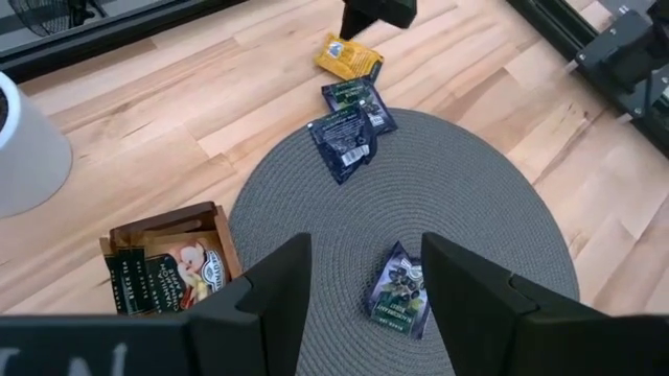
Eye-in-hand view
[request] Quick one: in the image, is the dark sachet at (342, 131) down or up from the yellow sachet at (351, 61)?
[reply] Down
[request] Is the width of the yellow sachet at (351, 61) greater than 46 millimetres? Write 1 for yes and 0 for no.
[reply] 1
[request] Quick one: the dark sachet at (342, 131) narrower than 34 millimetres? Write 1 for yes and 0 for no.
[reply] 0
